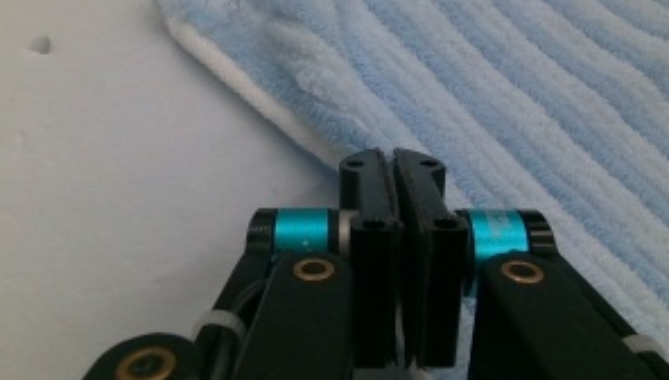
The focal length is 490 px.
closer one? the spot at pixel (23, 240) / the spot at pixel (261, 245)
spot at pixel (261, 245)

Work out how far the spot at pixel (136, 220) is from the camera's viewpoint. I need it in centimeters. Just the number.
10.9

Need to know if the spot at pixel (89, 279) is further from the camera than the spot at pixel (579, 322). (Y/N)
Y

